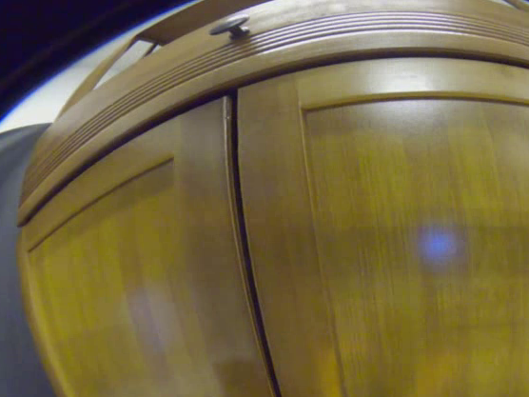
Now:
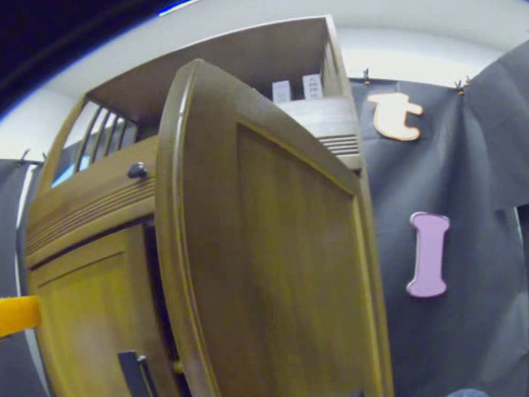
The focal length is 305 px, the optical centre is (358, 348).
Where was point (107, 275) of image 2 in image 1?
[130, 212]
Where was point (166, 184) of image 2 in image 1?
moved
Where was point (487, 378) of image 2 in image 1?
out of view
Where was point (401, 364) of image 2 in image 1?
out of view
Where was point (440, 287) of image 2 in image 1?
out of view
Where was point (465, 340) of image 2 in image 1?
out of view
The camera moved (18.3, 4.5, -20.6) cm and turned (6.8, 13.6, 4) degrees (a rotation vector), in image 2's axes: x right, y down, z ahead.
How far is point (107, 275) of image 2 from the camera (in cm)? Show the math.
In image 1: (130, 212)
Lens distortion: too large to triangulate
Depth by eye: about 29.4 cm
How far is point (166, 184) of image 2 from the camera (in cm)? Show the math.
In image 1: it moved, so can't triangulate
Depth by eye: about 8.4 cm
